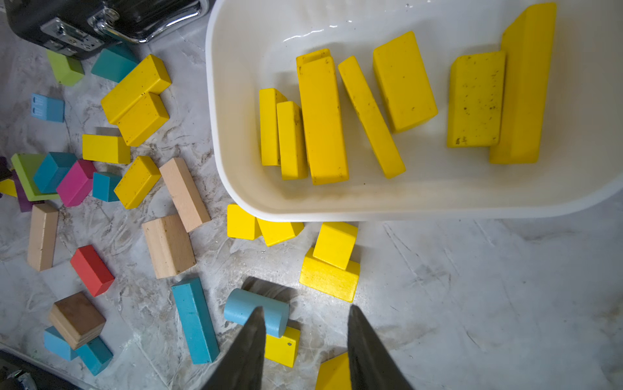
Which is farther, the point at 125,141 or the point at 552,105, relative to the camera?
the point at 125,141

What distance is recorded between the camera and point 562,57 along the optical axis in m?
0.14

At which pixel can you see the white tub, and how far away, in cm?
(216, 135), 15.9 cm

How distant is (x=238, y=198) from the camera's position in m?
0.16

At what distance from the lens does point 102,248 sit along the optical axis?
0.30m

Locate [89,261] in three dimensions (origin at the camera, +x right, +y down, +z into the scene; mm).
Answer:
(-288, 83, 289)

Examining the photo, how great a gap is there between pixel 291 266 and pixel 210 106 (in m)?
0.15

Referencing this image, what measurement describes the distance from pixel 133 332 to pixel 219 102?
1.067ft

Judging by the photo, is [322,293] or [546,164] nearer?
[546,164]

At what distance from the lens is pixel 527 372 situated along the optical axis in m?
0.18

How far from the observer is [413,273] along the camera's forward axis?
0.19m

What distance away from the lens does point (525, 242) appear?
171mm

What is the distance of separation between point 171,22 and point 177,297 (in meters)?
0.28

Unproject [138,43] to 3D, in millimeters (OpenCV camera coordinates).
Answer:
(-184, -153, 238)

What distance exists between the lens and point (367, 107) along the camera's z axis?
16.1 cm

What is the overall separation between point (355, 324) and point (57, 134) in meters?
0.44

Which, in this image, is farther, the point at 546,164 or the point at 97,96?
the point at 97,96

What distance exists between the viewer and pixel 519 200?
124 mm
